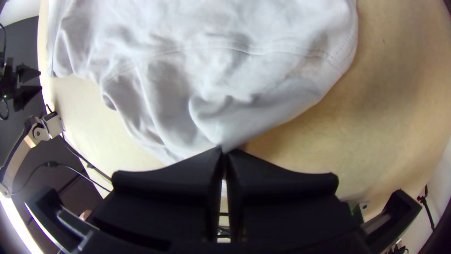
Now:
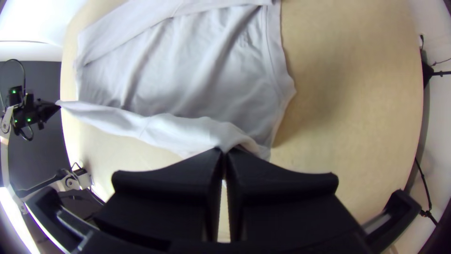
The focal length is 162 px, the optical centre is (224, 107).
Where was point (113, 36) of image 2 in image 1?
out of view
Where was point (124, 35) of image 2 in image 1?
out of view
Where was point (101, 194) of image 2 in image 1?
[72, 140]
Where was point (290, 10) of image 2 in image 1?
out of view
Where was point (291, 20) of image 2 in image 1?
out of view
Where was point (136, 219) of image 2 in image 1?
on the gripper
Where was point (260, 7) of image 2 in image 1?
out of view
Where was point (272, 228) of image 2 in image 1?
on the gripper
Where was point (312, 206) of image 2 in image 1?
on the gripper
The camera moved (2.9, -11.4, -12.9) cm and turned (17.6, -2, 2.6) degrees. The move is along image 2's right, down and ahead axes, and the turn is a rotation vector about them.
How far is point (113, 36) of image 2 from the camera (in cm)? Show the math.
Same point in image 1: out of view, so can't triangulate
Depth by eye ≈ 25.6 cm
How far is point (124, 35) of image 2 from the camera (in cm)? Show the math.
Same point in image 1: out of view, so can't triangulate
Depth by eye ≈ 25.0 cm
